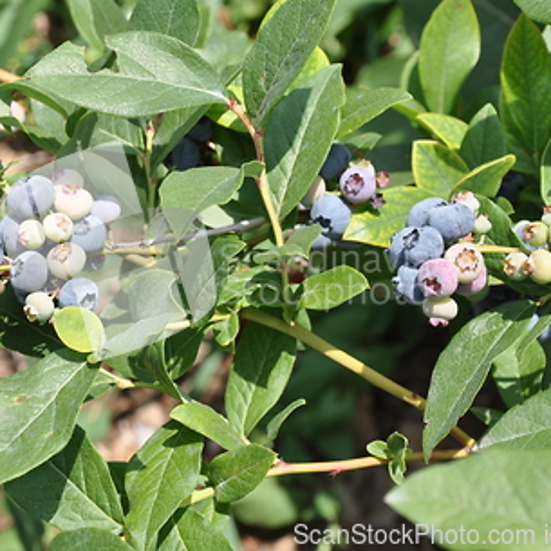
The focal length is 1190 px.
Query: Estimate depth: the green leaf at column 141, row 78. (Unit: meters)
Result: 0.318
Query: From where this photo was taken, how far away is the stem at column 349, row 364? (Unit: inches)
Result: 13.9
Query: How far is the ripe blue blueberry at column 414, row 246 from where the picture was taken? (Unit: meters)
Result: 0.315
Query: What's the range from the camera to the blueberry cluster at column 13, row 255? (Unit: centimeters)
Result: 32.2
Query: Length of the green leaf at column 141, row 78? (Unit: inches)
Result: 2.2
